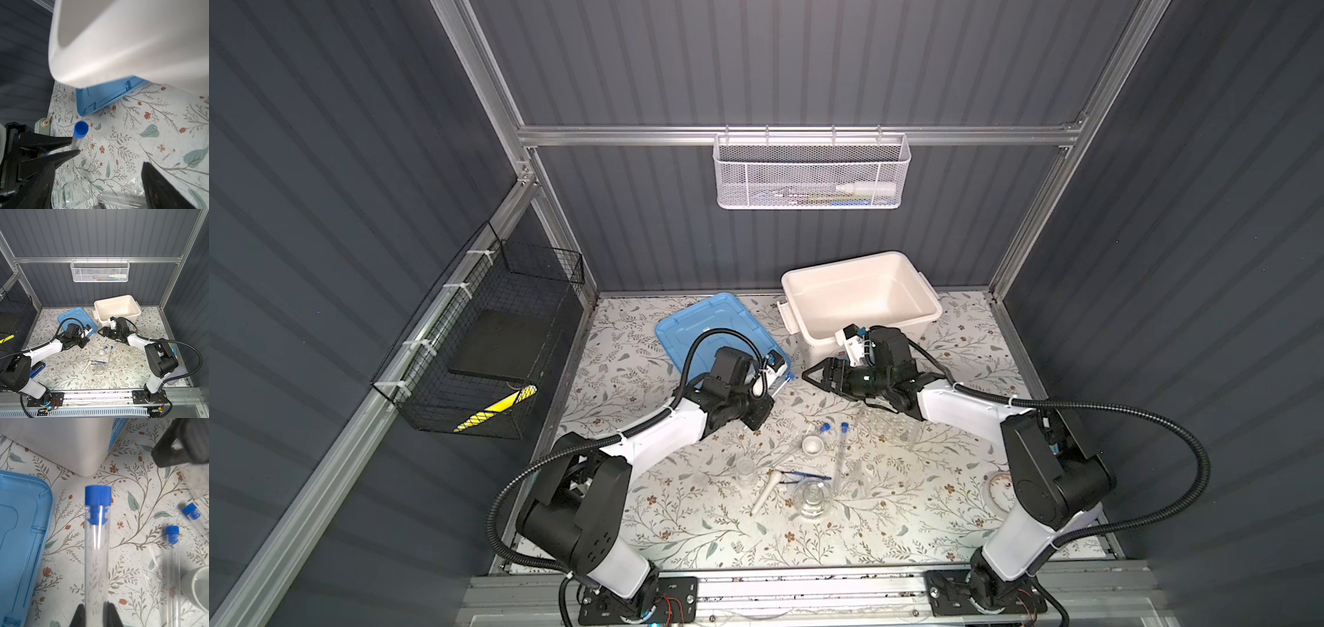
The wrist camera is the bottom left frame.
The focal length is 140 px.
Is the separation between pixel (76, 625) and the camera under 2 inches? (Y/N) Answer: N
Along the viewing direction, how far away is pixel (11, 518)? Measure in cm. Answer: I'd say 19.2 centimeters.
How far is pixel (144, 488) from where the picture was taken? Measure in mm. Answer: Estimated at 224 millimeters.
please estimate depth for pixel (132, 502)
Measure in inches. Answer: 8.5 inches.
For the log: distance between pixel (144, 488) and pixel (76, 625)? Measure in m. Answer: Close to 0.197 meters.
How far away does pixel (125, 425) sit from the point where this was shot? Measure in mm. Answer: About 261 millimeters from the camera.
